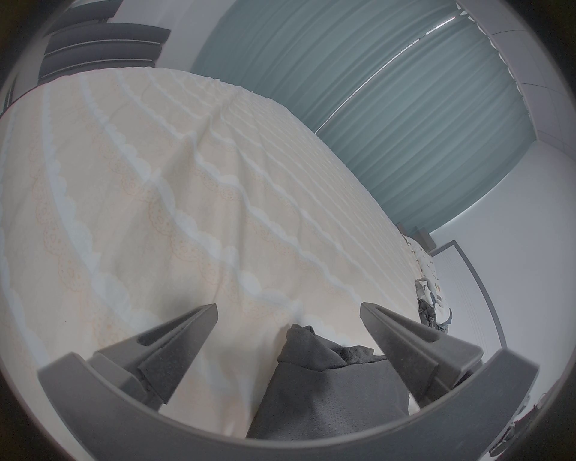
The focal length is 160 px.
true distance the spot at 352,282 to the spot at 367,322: 16.8 centimetres
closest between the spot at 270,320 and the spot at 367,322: The spot at 367,322
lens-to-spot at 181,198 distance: 11.9 centimetres
